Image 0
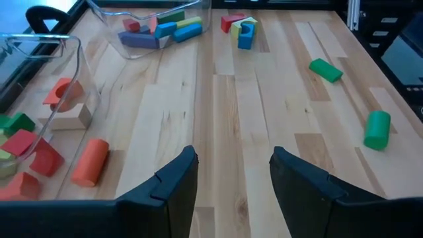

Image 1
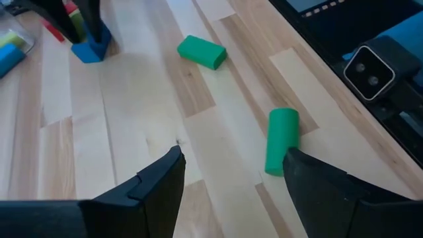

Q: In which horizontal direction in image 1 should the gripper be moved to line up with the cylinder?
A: right
